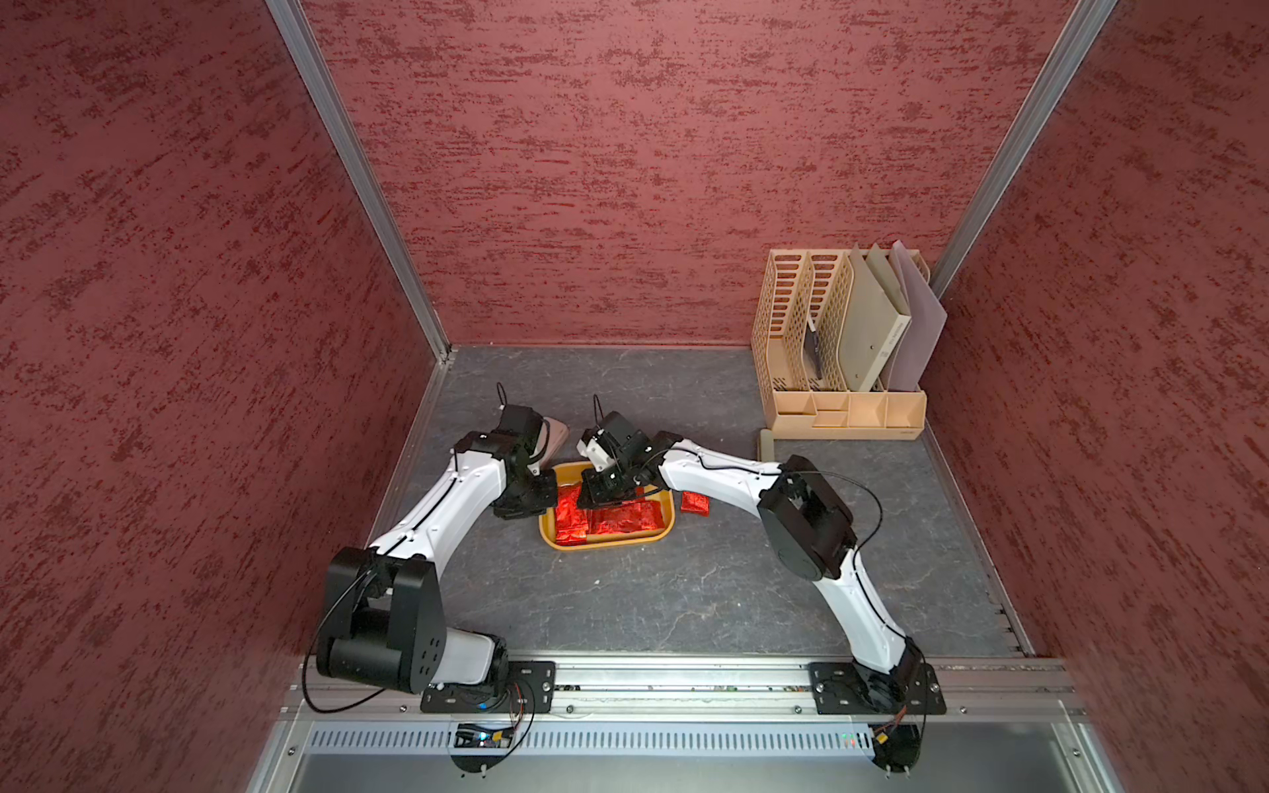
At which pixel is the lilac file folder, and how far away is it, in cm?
(911, 365), 102.6 cm
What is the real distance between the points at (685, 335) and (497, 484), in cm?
75.3
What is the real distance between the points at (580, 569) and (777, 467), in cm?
46.5
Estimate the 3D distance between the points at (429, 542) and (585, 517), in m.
0.460
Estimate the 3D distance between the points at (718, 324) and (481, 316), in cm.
59.6
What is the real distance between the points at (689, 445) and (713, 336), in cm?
61.2
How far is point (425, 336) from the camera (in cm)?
120.1
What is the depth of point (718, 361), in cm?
121.3
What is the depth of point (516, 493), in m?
0.715
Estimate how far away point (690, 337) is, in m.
1.253
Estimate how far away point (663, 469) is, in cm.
68.7
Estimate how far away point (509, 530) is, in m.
0.920
